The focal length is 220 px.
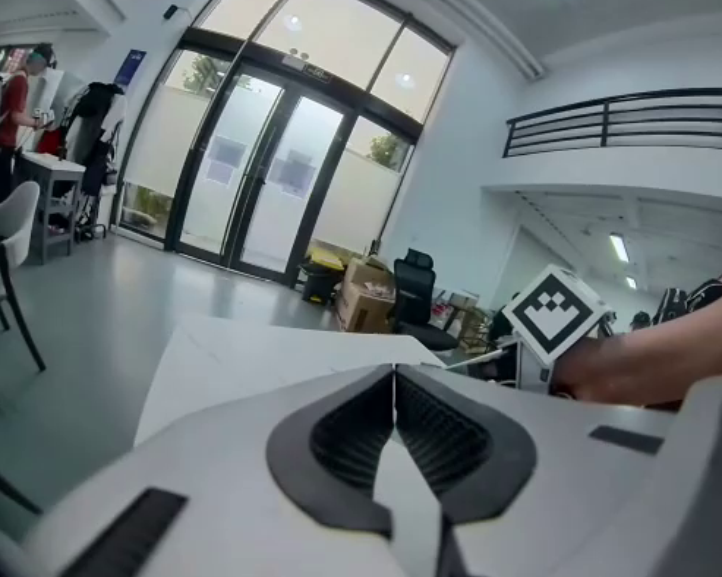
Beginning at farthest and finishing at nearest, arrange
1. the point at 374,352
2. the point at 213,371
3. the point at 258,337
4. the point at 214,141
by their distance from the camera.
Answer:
the point at 214,141 → the point at 374,352 → the point at 258,337 → the point at 213,371

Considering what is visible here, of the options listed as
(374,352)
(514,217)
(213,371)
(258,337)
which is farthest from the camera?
(514,217)

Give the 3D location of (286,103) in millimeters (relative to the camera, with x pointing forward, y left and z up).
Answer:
(2090, 982, 2182)

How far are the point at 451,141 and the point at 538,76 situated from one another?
2253 millimetres

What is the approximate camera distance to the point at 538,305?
0.516 ft

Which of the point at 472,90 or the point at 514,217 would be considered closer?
the point at 472,90

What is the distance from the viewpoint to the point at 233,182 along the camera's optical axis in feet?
7.572

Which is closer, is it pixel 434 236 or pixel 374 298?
pixel 374 298

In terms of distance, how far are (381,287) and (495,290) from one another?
251.4 cm

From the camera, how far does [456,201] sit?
281.8cm

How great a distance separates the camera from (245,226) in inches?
98.72

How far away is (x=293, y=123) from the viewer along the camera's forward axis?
2.228 m

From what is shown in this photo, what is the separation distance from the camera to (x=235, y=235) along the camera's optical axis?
251.2cm

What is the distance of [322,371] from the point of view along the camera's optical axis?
1.564 ft

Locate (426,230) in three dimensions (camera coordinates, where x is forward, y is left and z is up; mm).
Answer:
(2860, -898, 790)

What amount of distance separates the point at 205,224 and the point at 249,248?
618 mm

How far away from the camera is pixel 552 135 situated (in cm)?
184.1

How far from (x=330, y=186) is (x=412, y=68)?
220.3 cm

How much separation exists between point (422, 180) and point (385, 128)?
2.957 feet

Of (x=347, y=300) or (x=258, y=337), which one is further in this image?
(x=347, y=300)

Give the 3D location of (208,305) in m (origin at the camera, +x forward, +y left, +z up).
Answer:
(1.823, 1.353, -0.178)

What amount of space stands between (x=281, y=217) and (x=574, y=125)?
3.954 m

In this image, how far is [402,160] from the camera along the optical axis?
2.724 metres
